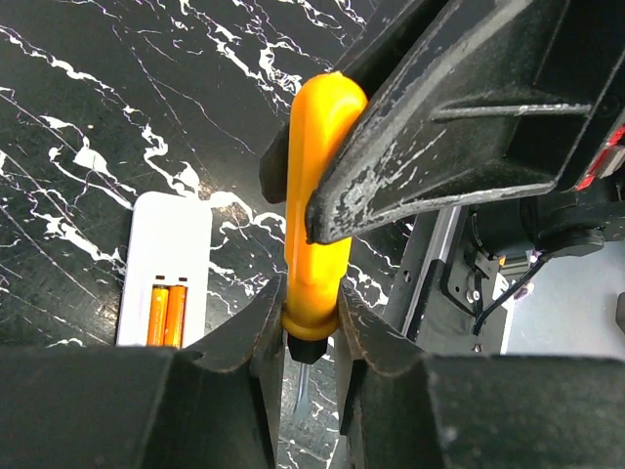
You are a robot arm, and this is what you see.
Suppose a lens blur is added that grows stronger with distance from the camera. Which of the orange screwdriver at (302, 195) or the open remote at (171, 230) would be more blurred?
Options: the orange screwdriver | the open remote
the open remote
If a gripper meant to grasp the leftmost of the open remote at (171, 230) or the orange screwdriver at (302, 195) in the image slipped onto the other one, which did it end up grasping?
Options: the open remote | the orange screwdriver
the orange screwdriver
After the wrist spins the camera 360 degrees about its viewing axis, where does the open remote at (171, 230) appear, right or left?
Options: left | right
left
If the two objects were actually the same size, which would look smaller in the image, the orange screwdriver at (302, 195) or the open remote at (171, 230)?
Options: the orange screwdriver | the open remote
the open remote
